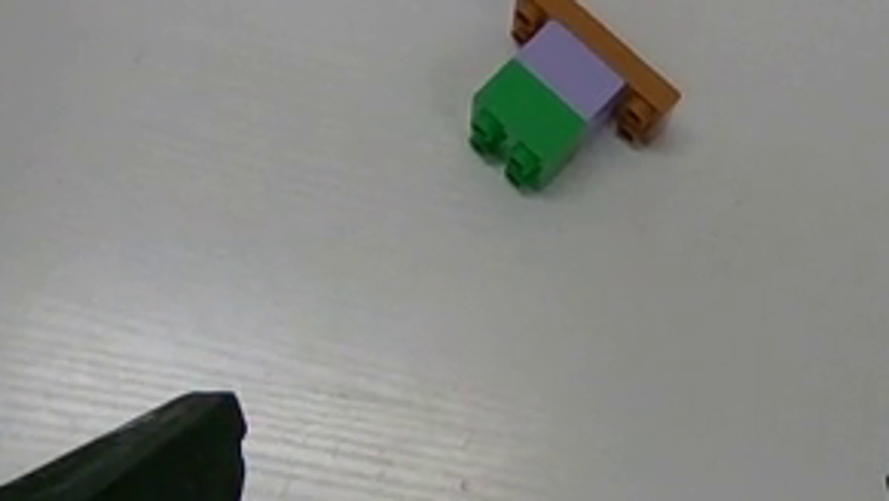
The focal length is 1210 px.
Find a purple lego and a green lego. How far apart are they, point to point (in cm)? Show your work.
Purple lego: pixel (557, 56), depth ≈ 38.0 cm
Green lego: pixel (530, 126), depth ≈ 37.3 cm
Offset in the image plane ≈ 2.5 cm
Depth offset = 38.0 - 37.3 = 0.7 cm
Distance = √(offset in the image plane² + depth offset²) = √(2.5² + 0.7²) = 2.6 cm
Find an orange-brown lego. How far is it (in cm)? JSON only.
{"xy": [652, 96], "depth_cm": 38.2}
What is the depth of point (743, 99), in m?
0.42
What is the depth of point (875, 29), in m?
0.43
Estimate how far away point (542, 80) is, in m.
0.38
